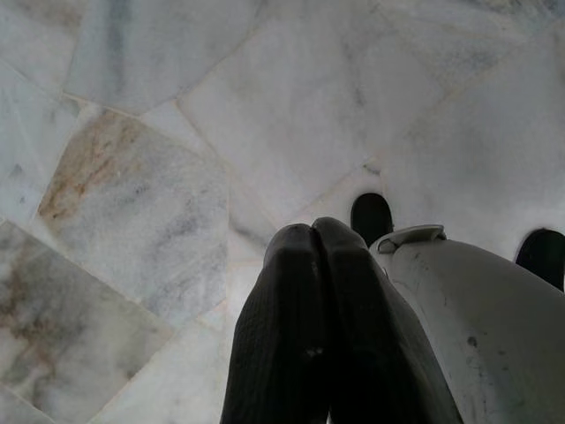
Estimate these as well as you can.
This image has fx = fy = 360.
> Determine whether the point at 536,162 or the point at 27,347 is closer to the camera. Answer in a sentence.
The point at 536,162 is closer to the camera.
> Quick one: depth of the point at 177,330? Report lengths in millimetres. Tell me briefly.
Looks like 704 millimeters.
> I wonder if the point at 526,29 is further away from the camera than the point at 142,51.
no
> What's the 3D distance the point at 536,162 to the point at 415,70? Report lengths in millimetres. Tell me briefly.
About 256 millimeters apart.
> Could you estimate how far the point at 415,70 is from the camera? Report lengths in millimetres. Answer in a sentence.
I'd say 617 millimeters.
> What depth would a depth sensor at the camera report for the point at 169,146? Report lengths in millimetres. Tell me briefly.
686 millimeters.
